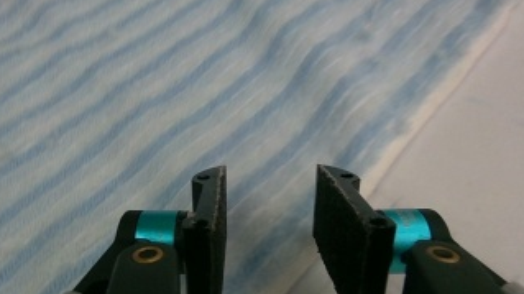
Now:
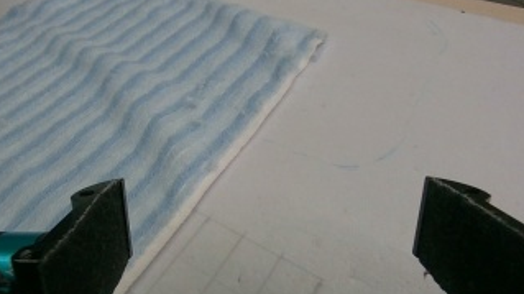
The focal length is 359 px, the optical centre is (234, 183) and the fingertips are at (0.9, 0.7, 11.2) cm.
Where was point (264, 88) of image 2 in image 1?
[469, 22]
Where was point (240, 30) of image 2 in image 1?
out of view
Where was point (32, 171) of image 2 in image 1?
[150, 102]
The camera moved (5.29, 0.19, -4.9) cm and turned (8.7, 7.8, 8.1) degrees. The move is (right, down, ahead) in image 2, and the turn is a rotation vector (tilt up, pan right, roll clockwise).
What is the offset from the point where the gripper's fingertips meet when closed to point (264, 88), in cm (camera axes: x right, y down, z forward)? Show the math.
In image 1: (469, 22)
Lens distortion: small
With the camera's turn undone = (469, 22) rotated by (-8.7, -7.8, -8.1) degrees = (376, 68)
Shift in x = 376 - 264 = 112 px
Pixels from centre = 376 - 234 = 142 px
Depth = (focal length * move right - pixels from centre * move ahead) / shift = (359 * 5.29 - 142 * (-4.9)) / 112 = (1899.11 - (-695.8)) / 112 = 2594.91 / 112 = 23.2 cm
Right of the camera = (x - centre x) * depth / focal length = (264 - 234) * 23.2 / 359 = 1.9 cm
Down from the camera = (y - centre y) * depth / focal length = (88 - 183) * 23.2 / 359 = -6.1 cm
From the fingertips = (right, down, depth) - fingertips = (1.9, -6.1, 23.2) - (0.9, 0.7, 11.2) = (1.0, -6.8, 12.0) cm
Between the fingers? no
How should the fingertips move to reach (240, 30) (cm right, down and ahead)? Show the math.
In image 1: out of view, so can't triangulate
Depth by eye ≈ 27.5 cm
Right of the camera = (x - centre x) * depth / focal length = (240 - 234) * 27.5 / 359 = 0.5 cm
Down from the camera = (y - centre y) * depth / focal length = (30 - 183) * 27.5 / 359 = -11.7 cm
From the fingertips = (right, down, depth) - fingertips = (0.5, -11.7, 27.5) - (0.9, 0.7, 11.2) = (-0.4, -12.4, 16.3) cm
Between the fingers? no
